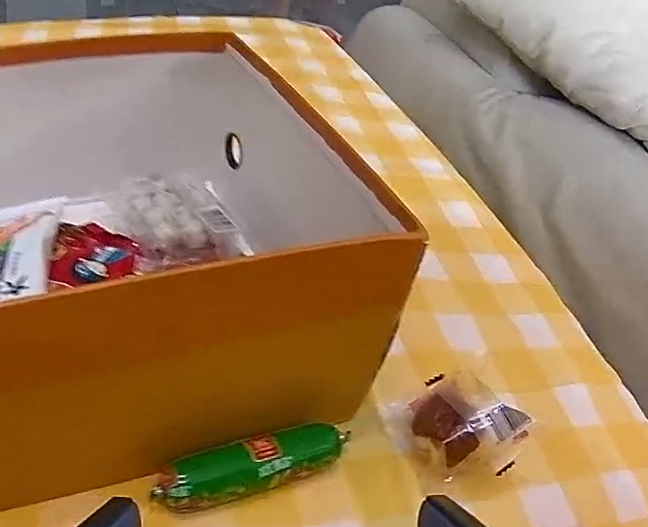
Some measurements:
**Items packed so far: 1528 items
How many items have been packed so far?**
So far, 1528 items have been packed.

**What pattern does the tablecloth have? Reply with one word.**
Checkered

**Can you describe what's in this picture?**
An open orange box holding some packaged items sits on a yellow and white checkered tablecloth, with a green wrapped tube and a small clear-wrapped brown item beside it and a pale couch nearby.

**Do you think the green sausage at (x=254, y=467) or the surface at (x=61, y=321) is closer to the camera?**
The surface at (x=61, y=321)

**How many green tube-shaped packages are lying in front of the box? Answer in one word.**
One

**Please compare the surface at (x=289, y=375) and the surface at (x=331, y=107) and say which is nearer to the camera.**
The surface at (x=289, y=375)

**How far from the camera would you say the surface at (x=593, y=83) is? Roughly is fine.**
Roughly 72 cm

